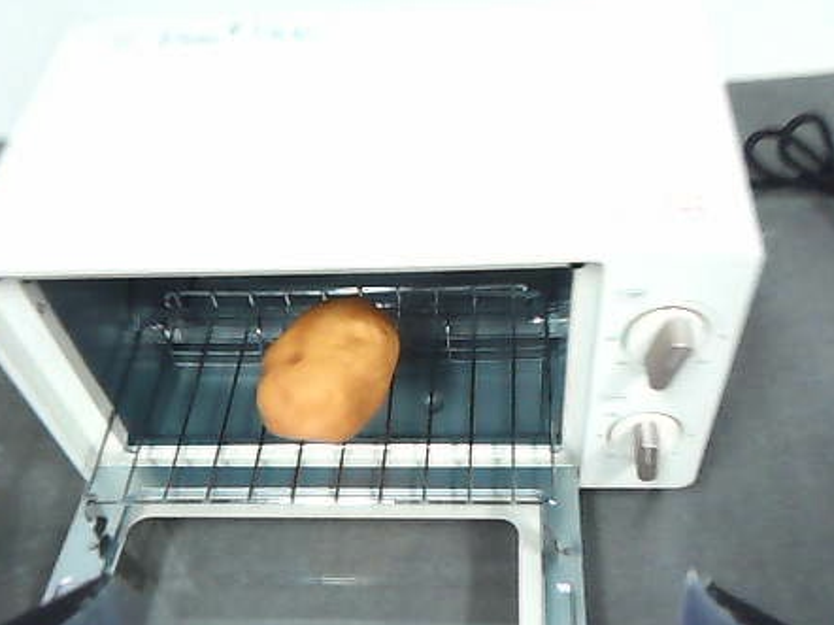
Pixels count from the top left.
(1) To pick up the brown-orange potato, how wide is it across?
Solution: 6.7 centimeters
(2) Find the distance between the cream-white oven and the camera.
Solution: 41.6 centimeters
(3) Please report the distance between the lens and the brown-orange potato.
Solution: 42.1 centimeters
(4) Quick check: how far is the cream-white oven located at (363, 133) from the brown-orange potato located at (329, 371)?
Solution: 11.7 centimeters
